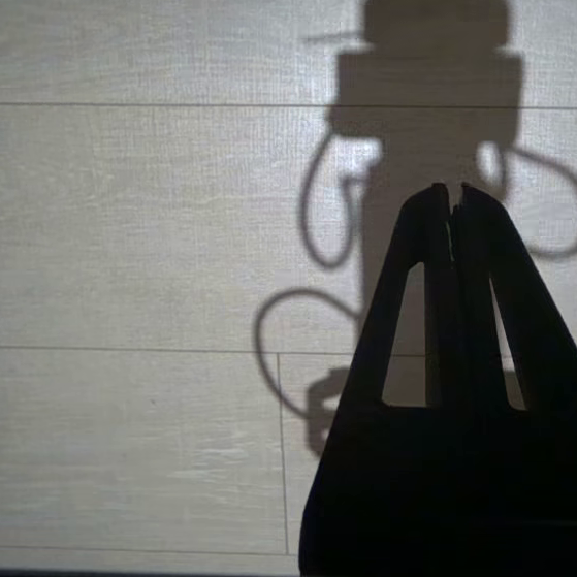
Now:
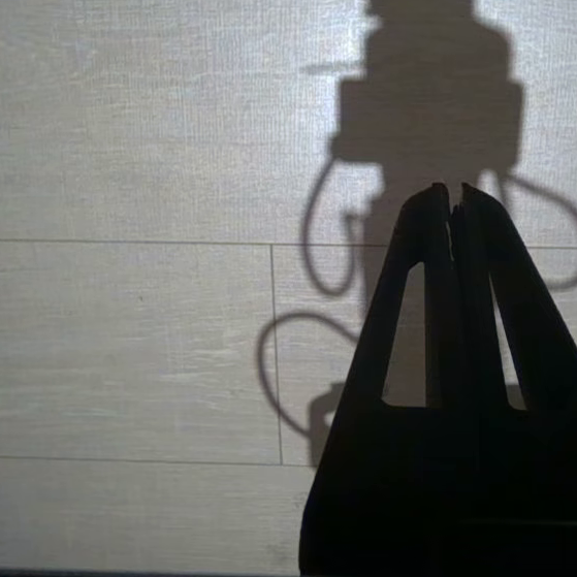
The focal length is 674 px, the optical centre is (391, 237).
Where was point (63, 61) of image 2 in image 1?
[80, 185]
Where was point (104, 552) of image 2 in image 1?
out of view
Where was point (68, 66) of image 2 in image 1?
[85, 190]
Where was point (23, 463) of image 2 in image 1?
[39, 553]
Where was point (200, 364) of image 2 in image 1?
[210, 462]
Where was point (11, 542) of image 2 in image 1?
out of view
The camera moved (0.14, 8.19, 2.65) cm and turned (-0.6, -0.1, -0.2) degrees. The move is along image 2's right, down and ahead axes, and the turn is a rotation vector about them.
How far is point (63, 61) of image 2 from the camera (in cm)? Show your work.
Match in image 1: (80, 185)
Lens distortion: small
Corrected for the turn = (80, 185) rotated by (0.6, 0.1, 0.2) degrees = (81, 177)
Shift in y = 177 − 61 = 116 px
Pixels from centre = 177 − 237 = -60 px
Depth = (focal length × move down − pixels from centre × move ahead) / shift = (674 × 8.19 − (-60) × 2.65) / 116 = (5520.06 − (-159)) / 116 = 5679.06 / 116 = 49.0 cm
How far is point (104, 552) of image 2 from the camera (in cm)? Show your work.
Match in image 1: out of view, so can't triangulate
Estimated depth ≈ 60.7 cm
